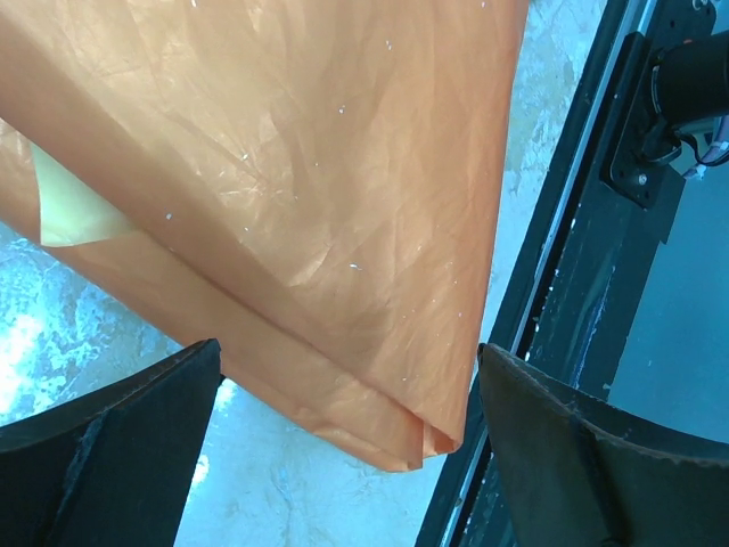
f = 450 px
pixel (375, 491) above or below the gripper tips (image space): Below
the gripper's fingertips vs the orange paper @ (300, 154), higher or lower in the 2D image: Lower
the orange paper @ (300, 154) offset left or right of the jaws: Left: 1.7 cm
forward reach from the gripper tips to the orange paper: 5.5 cm
